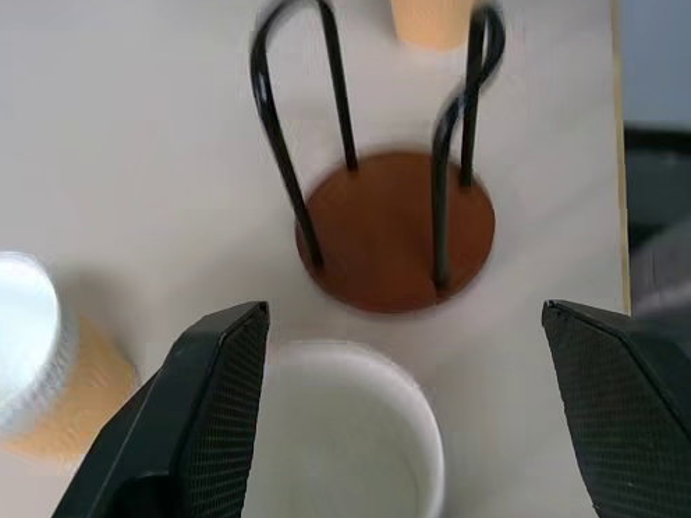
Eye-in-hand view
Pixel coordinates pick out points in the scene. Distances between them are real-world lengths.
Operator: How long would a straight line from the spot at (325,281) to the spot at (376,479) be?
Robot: Around 0.101 m
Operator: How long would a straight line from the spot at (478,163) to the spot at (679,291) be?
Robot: Around 0.226 m
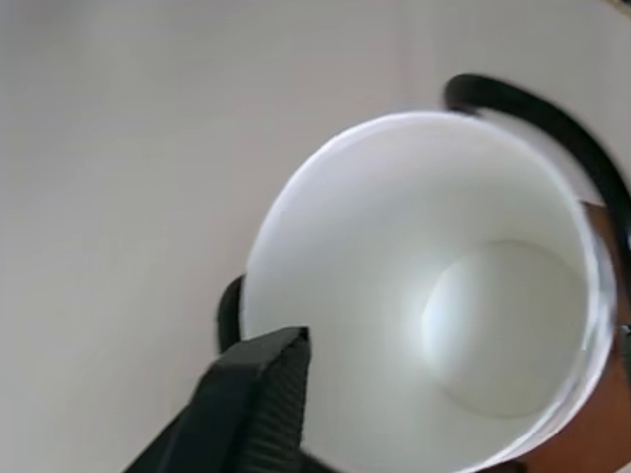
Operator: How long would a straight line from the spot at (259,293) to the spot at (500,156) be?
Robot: Around 0.063 m
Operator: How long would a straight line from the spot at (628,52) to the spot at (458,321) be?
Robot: Around 0.119 m
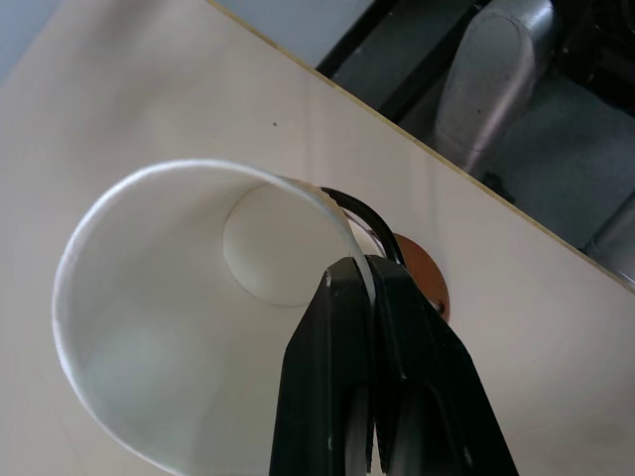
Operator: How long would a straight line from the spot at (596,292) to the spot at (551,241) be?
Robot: Around 0.038 m
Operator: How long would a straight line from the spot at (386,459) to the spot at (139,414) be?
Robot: Around 0.055 m
